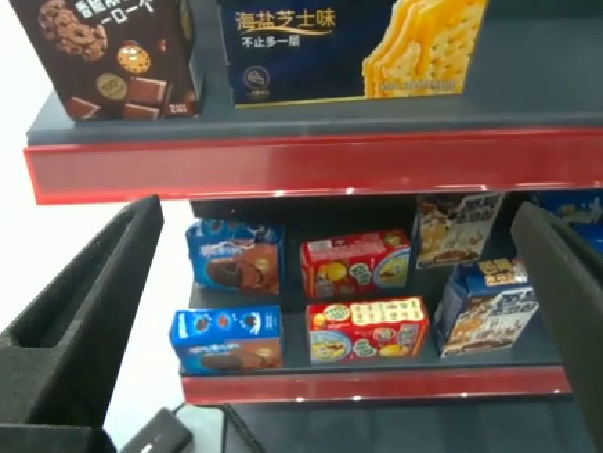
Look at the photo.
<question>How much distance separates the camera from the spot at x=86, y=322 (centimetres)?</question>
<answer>Roughly 8.5 cm.</answer>
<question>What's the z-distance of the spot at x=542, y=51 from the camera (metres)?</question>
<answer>0.348 m or so.</answer>
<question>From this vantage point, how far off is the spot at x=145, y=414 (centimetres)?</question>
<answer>About 103.1 cm.</answer>
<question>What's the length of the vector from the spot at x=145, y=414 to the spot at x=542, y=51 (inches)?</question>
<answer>roughly 41.0 in</answer>
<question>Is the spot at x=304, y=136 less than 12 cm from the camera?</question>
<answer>Nope.</answer>
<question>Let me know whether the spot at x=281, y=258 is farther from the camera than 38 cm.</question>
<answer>Yep.</answer>
